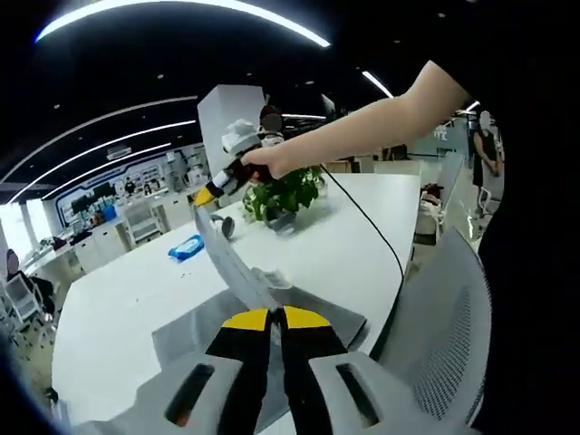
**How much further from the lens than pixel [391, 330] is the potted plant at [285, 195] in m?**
roughly 0.508 m

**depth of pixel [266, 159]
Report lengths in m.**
roughly 0.331 m

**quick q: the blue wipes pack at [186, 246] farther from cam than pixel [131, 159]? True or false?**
false

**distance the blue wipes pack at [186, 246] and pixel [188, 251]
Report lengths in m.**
roughly 0.045 m

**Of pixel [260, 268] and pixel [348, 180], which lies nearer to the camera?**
pixel [260, 268]

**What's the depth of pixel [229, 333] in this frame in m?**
roughly 0.076 m

